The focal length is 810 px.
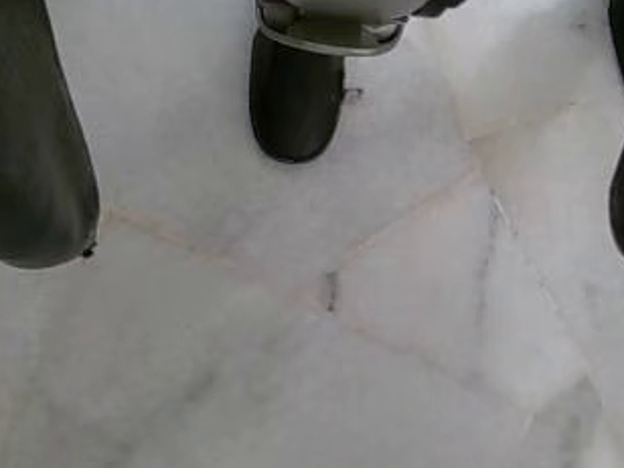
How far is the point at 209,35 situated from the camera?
2.074 feet

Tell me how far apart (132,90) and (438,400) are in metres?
0.34

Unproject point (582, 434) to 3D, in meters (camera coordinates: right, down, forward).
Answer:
(0.224, 0.165, 0.644)

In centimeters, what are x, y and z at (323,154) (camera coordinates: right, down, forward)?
(0.9, -6.0, 63.4)

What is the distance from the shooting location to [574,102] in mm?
635

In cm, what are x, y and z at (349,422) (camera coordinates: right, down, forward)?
(3.0, 15.0, 63.1)

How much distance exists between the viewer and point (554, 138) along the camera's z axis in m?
0.64

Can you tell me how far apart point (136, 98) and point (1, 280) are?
17.9 cm

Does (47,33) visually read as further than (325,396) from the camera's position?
No

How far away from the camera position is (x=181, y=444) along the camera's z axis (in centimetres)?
63.0

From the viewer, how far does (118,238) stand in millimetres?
638

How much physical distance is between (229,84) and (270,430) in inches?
10.68

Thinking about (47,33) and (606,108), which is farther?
(606,108)

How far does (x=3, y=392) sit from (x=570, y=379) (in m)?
0.46

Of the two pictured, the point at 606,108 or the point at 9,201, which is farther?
the point at 606,108

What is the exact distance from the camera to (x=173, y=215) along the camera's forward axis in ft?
2.09

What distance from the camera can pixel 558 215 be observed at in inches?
25.05

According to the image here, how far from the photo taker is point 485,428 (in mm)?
639

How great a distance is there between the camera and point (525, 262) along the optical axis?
2.091 feet

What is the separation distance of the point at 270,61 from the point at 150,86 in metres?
0.11

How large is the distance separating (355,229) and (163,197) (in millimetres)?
152
